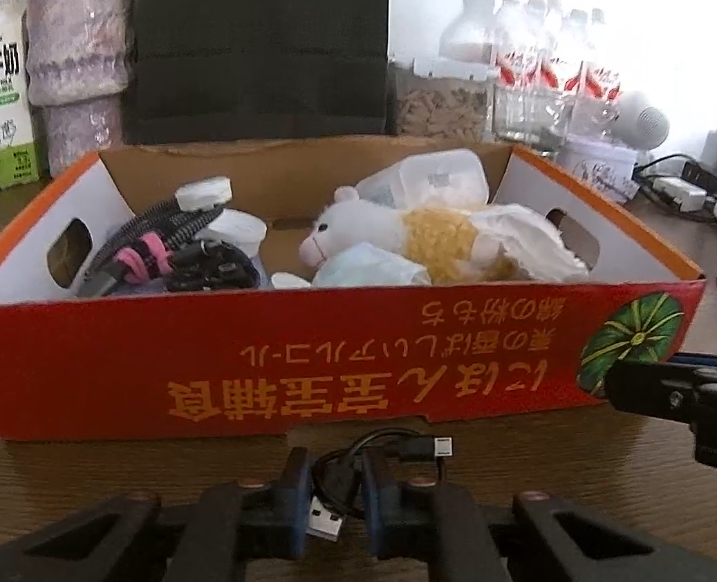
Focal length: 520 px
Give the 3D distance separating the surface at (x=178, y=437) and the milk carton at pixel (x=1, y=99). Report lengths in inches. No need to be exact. 20 in
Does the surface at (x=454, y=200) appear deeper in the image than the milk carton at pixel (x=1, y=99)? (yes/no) no
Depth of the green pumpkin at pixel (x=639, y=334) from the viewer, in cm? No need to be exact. 21 cm
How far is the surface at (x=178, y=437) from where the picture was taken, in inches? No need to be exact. 8 in
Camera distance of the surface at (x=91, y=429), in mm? 186 mm
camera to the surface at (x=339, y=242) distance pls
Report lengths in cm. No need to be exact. 29 cm
